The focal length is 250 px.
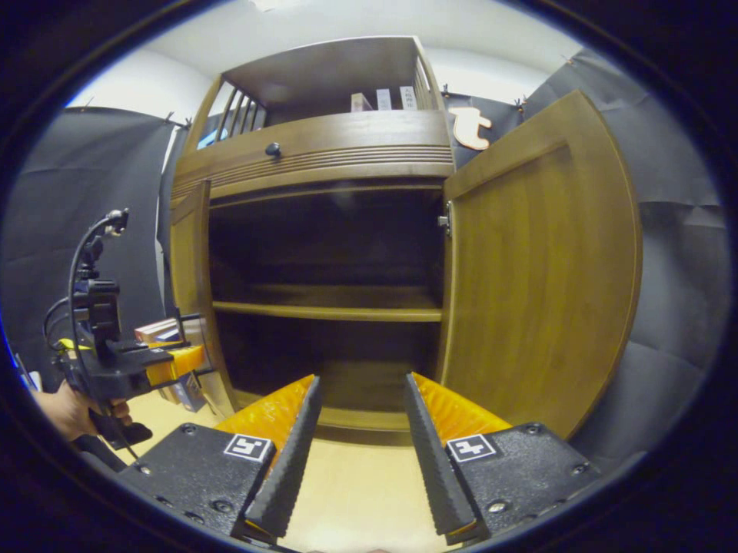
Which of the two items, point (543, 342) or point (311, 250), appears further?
point (311, 250)

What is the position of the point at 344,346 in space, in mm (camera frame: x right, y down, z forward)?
(-80, 262, 787)

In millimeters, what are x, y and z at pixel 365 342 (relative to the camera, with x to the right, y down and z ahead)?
(-10, 245, 777)

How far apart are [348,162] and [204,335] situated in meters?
0.355

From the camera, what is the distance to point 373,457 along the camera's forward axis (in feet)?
1.390

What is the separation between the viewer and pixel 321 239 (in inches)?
28.35

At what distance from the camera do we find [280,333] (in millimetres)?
802

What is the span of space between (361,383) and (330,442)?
0.688 feet

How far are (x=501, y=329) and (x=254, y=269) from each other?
72.5 cm

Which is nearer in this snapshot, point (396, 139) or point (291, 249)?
point (396, 139)

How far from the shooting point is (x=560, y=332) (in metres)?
0.118

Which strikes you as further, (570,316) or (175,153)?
(175,153)

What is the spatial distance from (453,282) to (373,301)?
185 millimetres

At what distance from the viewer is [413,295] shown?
529 millimetres

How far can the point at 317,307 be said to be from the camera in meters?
0.424

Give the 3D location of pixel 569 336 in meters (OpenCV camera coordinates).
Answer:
(0.120, 0.039, 0.108)

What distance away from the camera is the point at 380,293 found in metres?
0.559

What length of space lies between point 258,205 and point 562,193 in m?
0.488

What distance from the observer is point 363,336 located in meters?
0.776

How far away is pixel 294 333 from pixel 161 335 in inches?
18.11

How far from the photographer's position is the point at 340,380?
0.636 metres

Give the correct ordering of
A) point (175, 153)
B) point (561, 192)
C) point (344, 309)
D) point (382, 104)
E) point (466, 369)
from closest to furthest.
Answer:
1. point (561, 192)
2. point (466, 369)
3. point (344, 309)
4. point (382, 104)
5. point (175, 153)

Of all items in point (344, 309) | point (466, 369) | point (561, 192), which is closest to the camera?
point (561, 192)
